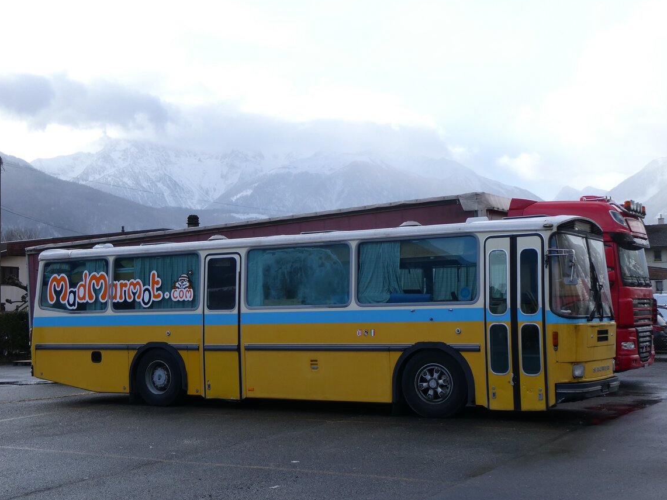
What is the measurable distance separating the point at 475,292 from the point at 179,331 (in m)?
5.28

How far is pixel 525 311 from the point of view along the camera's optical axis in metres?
10.4

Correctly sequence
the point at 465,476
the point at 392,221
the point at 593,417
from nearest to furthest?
the point at 465,476 < the point at 593,417 < the point at 392,221

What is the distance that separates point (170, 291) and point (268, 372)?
2430 mm

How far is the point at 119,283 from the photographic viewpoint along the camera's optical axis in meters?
14.2

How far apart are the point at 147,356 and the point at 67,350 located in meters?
1.79

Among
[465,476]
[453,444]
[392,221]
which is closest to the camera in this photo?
[465,476]

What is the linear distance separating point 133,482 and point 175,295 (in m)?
6.00

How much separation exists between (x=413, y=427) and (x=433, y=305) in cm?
173

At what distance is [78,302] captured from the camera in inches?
573

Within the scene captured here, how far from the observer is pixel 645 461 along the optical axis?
776cm

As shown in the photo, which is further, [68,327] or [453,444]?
[68,327]

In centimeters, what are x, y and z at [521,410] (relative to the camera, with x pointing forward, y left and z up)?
(1069, -254, -217)

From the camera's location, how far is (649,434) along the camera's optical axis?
9.26m

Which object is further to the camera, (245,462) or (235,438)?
(235,438)

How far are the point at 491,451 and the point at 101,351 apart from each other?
812 centimetres

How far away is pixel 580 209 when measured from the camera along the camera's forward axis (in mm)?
14106

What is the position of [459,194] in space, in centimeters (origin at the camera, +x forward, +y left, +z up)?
(1588, -252, 111)

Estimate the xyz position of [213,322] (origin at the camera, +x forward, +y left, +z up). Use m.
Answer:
(13.03, 1.96, -1.18)

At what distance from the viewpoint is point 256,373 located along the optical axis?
41.2 feet

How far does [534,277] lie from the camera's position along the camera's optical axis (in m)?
10.4

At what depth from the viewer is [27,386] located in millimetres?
19199

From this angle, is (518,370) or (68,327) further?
(68,327)
